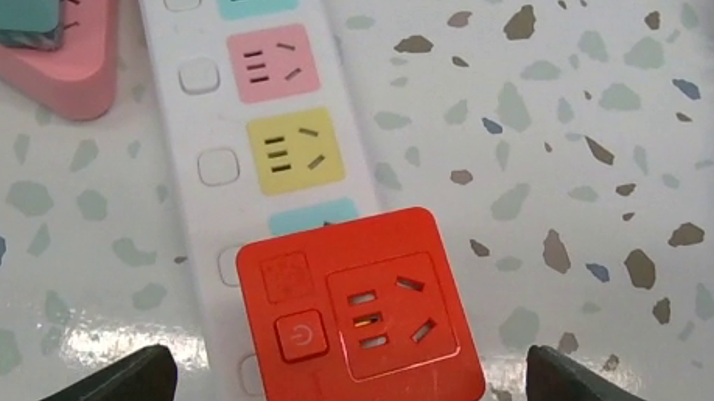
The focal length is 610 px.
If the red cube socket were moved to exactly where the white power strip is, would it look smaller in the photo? yes
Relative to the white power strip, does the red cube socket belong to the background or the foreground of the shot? the foreground
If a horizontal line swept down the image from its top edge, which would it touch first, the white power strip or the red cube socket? the white power strip
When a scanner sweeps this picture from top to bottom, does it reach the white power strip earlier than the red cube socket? yes
